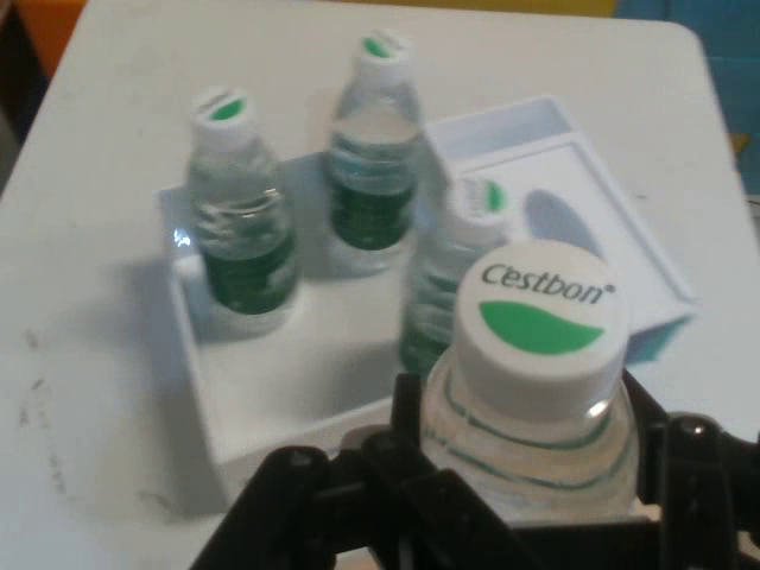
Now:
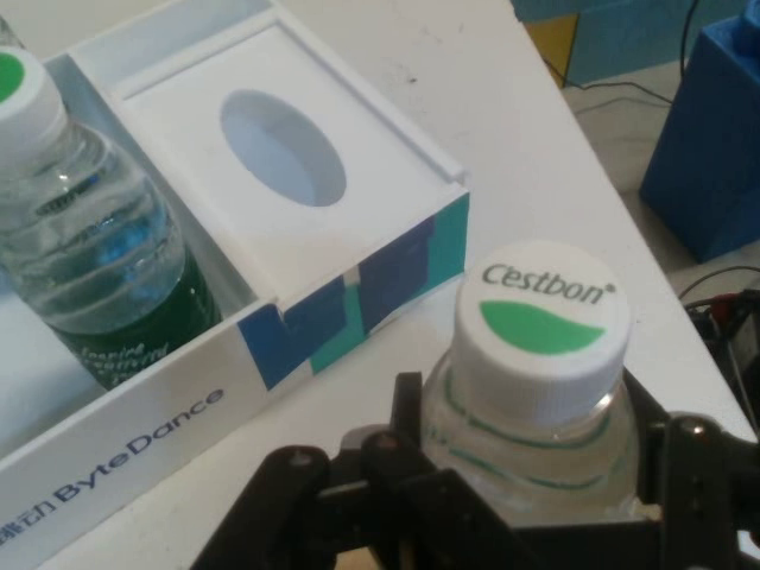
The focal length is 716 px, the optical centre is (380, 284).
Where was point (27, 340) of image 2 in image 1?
[341, 316]
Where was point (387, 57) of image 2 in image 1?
[626, 173]
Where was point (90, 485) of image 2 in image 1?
hidden
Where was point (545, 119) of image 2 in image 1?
[742, 258]
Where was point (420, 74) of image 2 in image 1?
[650, 194]
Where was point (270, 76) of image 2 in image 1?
[561, 183]
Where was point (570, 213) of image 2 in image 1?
[747, 337]
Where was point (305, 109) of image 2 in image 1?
[585, 216]
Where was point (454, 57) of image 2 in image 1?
[678, 187]
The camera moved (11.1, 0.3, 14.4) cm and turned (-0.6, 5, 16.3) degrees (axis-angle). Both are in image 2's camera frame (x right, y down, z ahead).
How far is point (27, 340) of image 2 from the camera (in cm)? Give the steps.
In image 1: (341, 316)
Lens distortion: small
Without the rotation = (341, 316) rotated by (0.6, -5, -16.3) degrees = (288, 327)
Parallax in x = 288 - 27 = 261 px
Pixels from centre = 288 - 380 = -92 px
Depth = (focal length * move right - pixels from centre * move ahead) / parallax = (716 * 11.1 - (-92) * 14.4) / 261 = (7947.6 - (-1324.8)) / 261 = 9272.4 / 261 = 35.5 cm
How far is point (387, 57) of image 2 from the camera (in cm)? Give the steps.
In image 1: (626, 173)
Lens distortion: small
Without the rotation = (626, 173) rotated by (0.6, -5, -16.3) degrees = (518, 114)
Parallax in x = 518 - 387 = 131 px
Pixels from centre = 518 - 380 = 138 px
Depth = (focal length * move right - pixels from centre * move ahead) / parallax = (716 * 11.1 - 138 * 14.4) / 131 = (7947.6 - 1987.2) / 131 = 5960.4 / 131 = 45.5 cm
